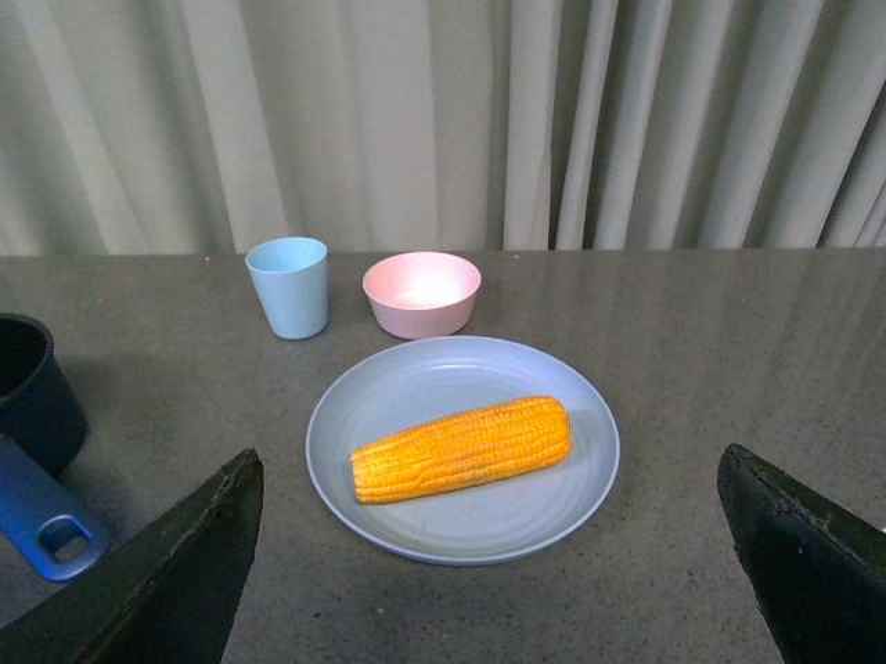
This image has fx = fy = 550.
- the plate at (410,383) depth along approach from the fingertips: 0.32 m
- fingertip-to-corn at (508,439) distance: 0.28 m
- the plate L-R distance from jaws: left 0.04 m
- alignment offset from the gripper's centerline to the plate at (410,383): left 0.04 m / down 0.20 m
